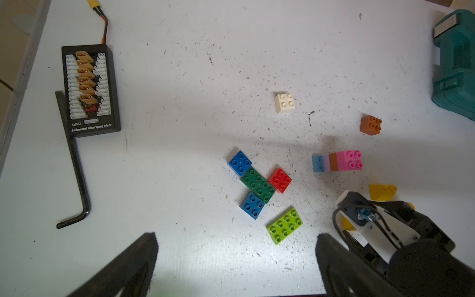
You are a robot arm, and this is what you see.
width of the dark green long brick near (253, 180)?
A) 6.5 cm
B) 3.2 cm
B
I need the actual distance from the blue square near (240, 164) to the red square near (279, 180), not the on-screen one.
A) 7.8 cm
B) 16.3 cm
A
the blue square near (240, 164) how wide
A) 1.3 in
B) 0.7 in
A
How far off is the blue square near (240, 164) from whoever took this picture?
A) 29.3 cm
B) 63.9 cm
A
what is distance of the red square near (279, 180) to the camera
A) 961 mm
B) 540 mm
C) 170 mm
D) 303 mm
D
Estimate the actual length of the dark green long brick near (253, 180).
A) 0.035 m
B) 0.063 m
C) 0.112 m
B
